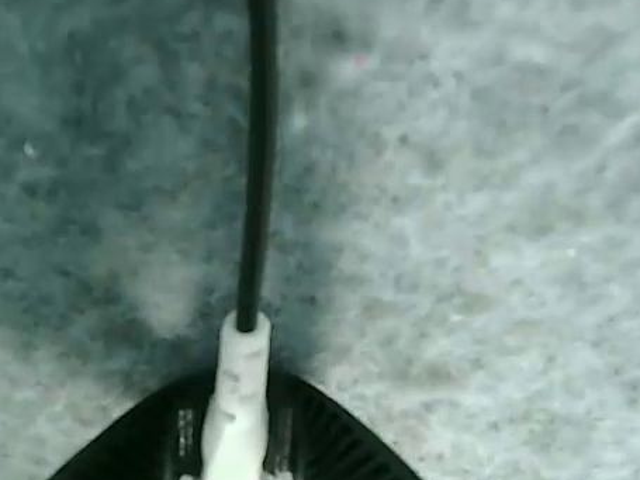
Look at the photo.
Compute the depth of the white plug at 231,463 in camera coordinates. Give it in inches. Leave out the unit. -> 3.9
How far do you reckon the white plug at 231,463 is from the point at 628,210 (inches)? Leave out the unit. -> 2.9
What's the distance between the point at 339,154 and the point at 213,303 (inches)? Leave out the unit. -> 1.3
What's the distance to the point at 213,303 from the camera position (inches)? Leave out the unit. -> 4.1
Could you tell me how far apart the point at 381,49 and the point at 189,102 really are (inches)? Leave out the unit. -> 1.1
